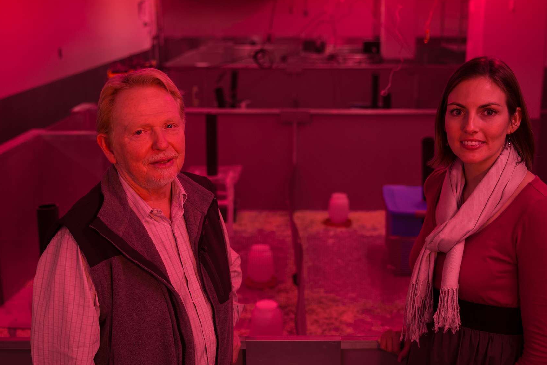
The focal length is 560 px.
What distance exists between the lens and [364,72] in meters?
5.81

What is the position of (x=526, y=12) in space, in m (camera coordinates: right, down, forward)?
(1.60, -1.07, 3.55)

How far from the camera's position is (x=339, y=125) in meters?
3.97

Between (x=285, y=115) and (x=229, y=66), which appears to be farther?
(x=229, y=66)

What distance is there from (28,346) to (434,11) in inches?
374

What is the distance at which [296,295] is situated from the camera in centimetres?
283

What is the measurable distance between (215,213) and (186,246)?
0.13 meters

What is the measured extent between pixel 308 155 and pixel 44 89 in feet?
9.06

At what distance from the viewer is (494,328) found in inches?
38.9

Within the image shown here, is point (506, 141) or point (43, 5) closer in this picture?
point (506, 141)

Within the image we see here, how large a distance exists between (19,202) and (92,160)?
532 mm

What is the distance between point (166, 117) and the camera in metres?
0.96

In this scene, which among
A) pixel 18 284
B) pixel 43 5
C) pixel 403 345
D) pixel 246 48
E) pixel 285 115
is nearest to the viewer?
pixel 403 345

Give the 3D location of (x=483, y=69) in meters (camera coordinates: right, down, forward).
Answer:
(0.36, -0.19, 0.97)

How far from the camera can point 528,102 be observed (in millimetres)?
3721

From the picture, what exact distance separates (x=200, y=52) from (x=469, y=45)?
5250mm

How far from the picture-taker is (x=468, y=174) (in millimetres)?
1041

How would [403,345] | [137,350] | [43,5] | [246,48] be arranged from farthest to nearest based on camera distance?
[246,48] → [43,5] → [403,345] → [137,350]

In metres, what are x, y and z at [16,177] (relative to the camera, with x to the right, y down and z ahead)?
(-1.32, -0.03, 2.94)

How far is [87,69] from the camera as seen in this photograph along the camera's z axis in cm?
655

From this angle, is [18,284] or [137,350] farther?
[18,284]

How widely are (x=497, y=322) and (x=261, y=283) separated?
2.01m

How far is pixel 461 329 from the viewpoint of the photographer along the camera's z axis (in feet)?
3.37
